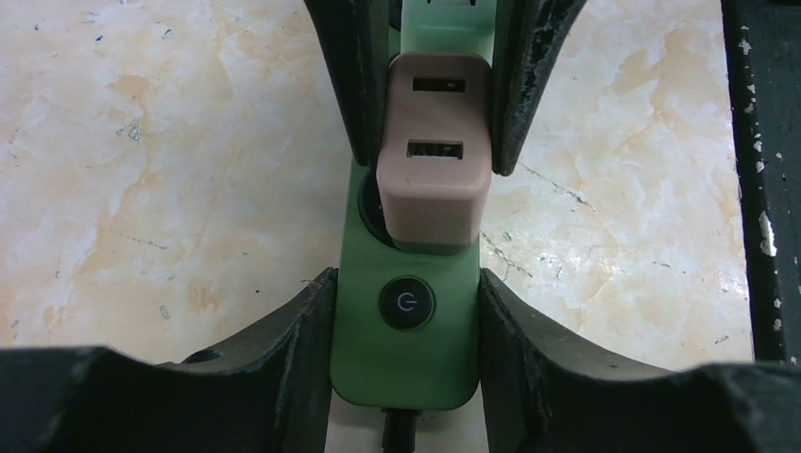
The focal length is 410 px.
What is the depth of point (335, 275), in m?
0.138
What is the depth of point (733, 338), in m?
0.149
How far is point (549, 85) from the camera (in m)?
0.188
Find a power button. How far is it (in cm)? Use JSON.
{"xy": [407, 301], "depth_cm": 12.4}
